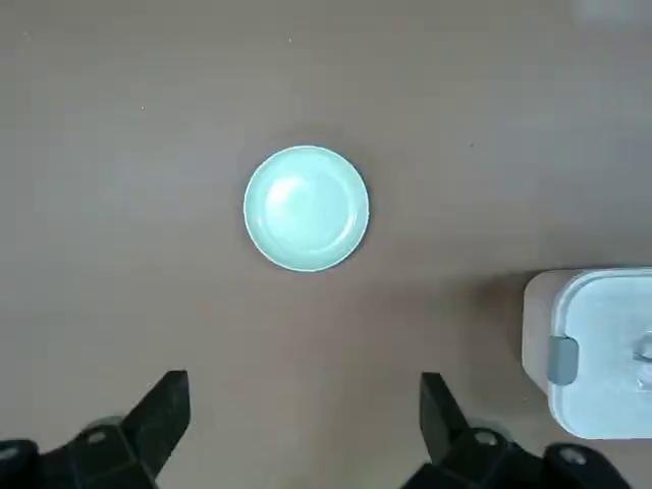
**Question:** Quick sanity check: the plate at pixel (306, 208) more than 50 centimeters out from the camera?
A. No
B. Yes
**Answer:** B. Yes

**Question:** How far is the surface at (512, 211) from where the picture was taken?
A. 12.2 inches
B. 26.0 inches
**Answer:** B. 26.0 inches

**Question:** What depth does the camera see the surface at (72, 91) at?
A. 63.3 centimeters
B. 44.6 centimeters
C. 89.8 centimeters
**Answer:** A. 63.3 centimeters

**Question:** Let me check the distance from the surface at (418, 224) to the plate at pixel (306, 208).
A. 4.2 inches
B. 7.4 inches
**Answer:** B. 7.4 inches

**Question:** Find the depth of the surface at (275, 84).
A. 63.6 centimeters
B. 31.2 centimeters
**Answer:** A. 63.6 centimeters

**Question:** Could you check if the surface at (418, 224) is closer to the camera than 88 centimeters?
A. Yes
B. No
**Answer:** A. Yes

